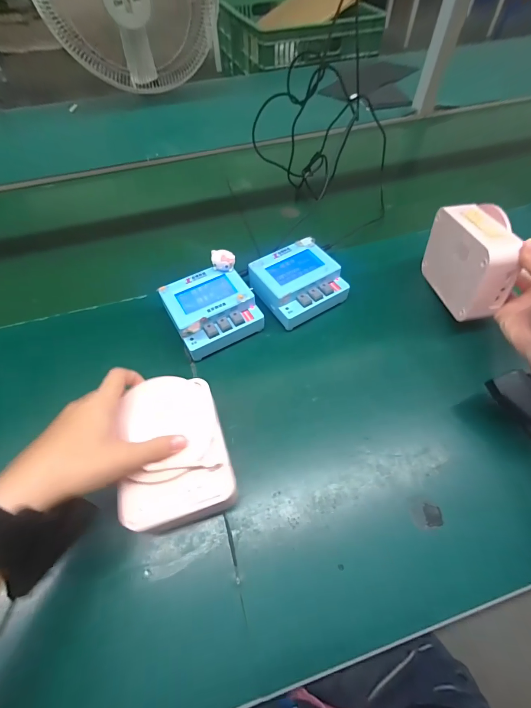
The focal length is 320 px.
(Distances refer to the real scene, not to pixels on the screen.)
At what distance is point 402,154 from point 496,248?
69.6 centimetres

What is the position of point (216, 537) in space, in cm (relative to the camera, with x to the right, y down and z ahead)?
(-4.5, 17.0, 29.7)

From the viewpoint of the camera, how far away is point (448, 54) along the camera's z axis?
696 mm

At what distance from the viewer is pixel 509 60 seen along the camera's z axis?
76.3cm

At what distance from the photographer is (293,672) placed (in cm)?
25.0

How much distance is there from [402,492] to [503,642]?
274 mm

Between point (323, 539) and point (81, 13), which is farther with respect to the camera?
point (81, 13)

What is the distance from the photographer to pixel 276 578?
0.281 m

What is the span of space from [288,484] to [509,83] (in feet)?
3.532

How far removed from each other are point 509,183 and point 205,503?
2.591 feet

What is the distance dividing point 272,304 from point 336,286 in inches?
3.53

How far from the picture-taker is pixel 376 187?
0.582 m

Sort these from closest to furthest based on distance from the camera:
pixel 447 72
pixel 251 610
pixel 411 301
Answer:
pixel 251 610 → pixel 411 301 → pixel 447 72

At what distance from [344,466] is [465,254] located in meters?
0.278

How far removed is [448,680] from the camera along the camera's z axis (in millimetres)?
351

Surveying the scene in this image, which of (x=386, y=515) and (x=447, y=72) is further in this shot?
(x=447, y=72)

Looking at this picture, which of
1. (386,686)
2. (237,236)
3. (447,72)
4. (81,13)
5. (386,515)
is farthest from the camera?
(447,72)

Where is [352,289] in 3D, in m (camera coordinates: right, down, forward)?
(0.163, -0.120, 0.598)

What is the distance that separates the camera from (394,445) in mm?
341

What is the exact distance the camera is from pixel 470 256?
1.189 ft

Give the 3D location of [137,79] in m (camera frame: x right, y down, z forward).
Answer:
(-0.363, -0.781, 0.913)

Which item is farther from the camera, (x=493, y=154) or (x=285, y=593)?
(x=493, y=154)

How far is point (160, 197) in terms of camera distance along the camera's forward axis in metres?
0.891
